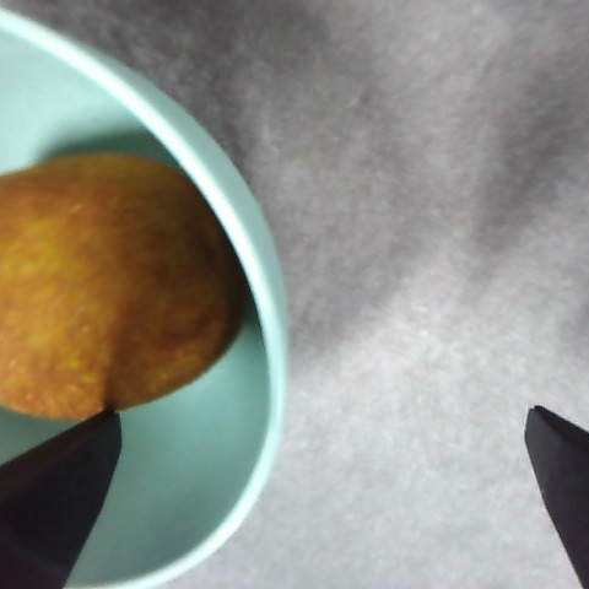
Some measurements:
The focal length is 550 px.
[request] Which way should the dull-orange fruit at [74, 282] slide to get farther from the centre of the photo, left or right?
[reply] Left
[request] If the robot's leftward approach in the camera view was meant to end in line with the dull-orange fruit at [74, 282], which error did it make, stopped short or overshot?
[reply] Stopped short
